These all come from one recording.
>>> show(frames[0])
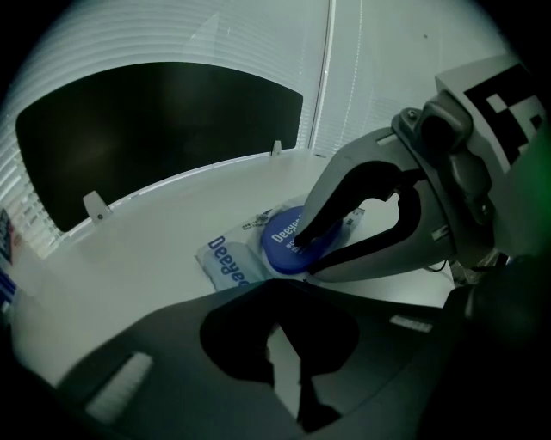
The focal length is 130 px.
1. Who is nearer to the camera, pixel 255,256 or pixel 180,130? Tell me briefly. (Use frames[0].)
Pixel 255,256 sits closer.
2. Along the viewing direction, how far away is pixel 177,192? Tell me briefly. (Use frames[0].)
That's 211 mm.
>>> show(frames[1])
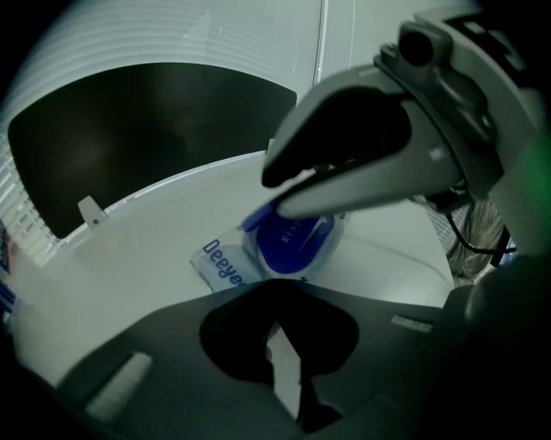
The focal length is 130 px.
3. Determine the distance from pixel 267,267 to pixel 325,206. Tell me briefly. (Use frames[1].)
I'd say 90 mm.
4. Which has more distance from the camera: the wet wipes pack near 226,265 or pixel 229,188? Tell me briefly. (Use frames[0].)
Pixel 229,188 is more distant.
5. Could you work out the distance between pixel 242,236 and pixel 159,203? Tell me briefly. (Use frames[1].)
About 181 mm.
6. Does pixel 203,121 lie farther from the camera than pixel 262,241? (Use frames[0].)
Yep
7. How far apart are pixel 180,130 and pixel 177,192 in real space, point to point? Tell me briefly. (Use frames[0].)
Estimated: 125 mm.
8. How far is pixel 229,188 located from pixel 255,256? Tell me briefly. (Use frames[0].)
Looks like 161 mm.
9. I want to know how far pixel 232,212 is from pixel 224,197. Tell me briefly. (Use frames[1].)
approx 46 mm
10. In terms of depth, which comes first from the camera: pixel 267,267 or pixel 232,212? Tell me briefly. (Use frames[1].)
Going with pixel 267,267.
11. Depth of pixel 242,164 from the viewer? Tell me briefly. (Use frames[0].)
Depth: 339 mm.
